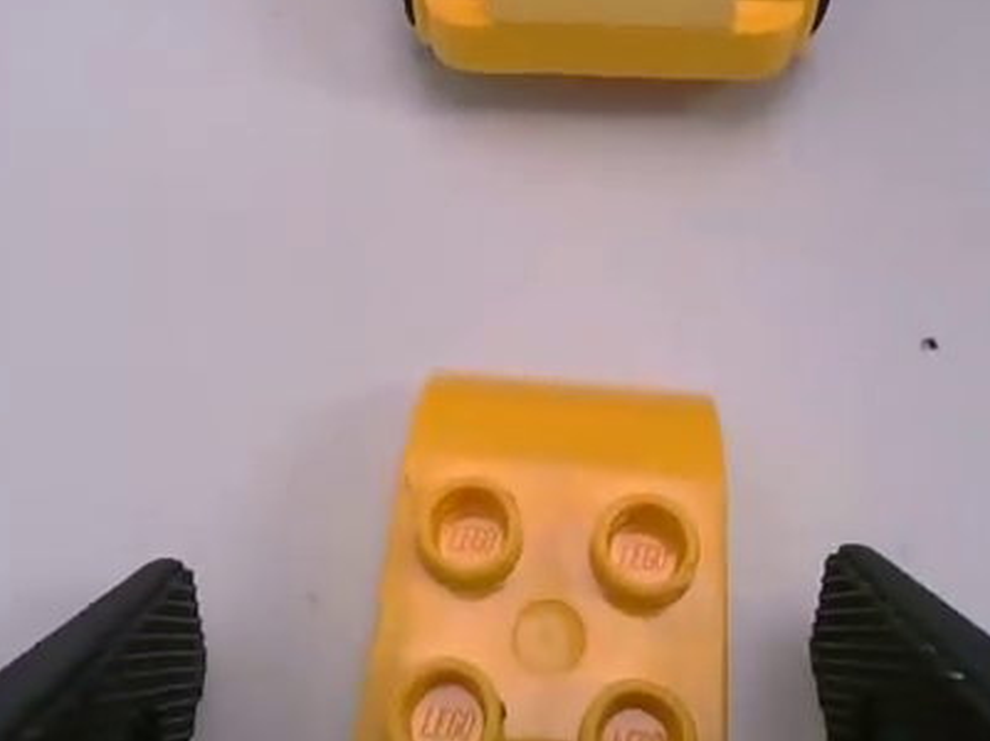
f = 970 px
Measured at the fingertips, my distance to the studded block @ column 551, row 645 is 0.013 metres.
